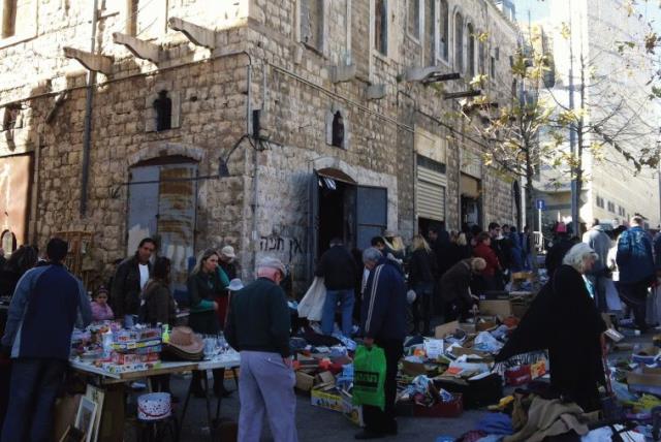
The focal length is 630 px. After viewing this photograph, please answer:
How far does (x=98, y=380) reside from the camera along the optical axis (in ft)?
16.0

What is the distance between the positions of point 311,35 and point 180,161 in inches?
147

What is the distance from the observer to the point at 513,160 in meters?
15.2

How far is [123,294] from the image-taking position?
693 cm

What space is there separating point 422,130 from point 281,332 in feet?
42.8

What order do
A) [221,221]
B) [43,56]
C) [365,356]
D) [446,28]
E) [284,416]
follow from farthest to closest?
[446,28], [43,56], [221,221], [365,356], [284,416]

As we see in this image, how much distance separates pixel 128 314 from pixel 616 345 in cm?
656

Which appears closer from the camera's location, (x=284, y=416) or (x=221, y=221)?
(x=284, y=416)

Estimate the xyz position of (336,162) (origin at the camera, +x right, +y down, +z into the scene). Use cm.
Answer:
(12, -119, 1276)

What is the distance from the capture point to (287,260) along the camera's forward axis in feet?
37.3

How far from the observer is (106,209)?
485 inches

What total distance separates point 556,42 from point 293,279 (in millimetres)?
25892

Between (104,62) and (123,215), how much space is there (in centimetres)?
309

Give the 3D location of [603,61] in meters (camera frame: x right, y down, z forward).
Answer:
(12.70, -7.42, 29.16)

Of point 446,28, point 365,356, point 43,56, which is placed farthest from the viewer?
point 446,28

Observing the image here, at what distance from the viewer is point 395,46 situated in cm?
1541

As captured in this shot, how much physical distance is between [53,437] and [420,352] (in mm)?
4551

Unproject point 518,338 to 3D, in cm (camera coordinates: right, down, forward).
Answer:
(145, 90, 483)

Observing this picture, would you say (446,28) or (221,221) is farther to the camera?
(446,28)

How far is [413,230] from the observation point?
15.8 metres

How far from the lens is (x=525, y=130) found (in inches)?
486

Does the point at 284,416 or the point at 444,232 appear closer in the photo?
the point at 284,416

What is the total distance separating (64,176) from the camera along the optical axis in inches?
516
